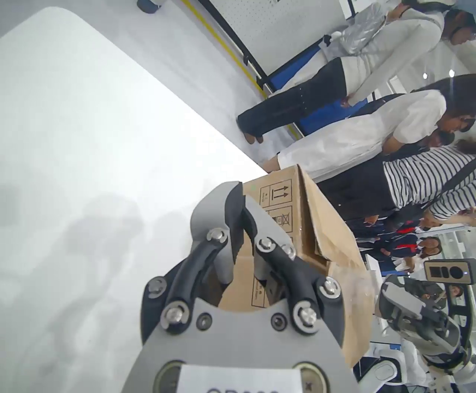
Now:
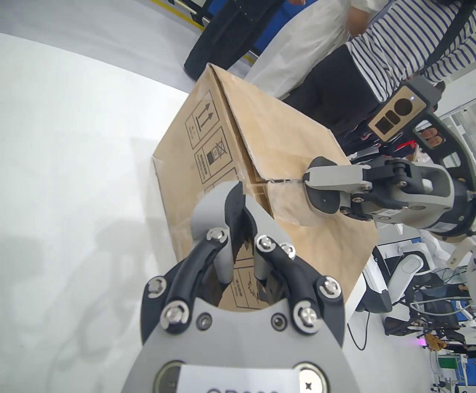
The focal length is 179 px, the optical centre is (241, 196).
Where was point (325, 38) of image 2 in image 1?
[363, 142]
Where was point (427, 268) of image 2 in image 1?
[400, 379]
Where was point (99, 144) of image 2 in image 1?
[192, 188]
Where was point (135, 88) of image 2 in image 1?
[223, 150]
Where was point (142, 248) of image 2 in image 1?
hidden
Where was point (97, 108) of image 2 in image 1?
[198, 159]
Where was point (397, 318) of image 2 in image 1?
out of view
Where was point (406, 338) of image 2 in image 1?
out of view
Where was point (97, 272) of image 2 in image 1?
hidden
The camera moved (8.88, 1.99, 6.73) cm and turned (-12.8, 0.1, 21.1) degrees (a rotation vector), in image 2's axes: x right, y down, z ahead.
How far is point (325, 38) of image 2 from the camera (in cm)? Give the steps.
In image 1: (363, 142)
Lens distortion: too large to triangulate
Depth by eye ≈ 77.8 cm
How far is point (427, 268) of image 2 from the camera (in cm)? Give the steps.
In image 1: (400, 379)
Lens distortion: too large to triangulate
Depth by eye ≈ 135.6 cm
